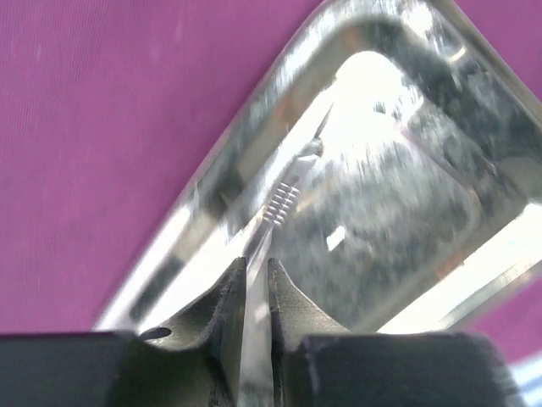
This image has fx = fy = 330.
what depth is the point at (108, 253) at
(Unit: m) 0.158 meters.
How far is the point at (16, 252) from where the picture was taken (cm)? 15.5 centimeters.
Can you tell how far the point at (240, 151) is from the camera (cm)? 13.6 centimeters.
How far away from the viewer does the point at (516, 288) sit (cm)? 18.4 centimeters.
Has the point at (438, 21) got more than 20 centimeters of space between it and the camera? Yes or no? No.
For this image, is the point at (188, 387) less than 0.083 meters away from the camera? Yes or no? Yes.
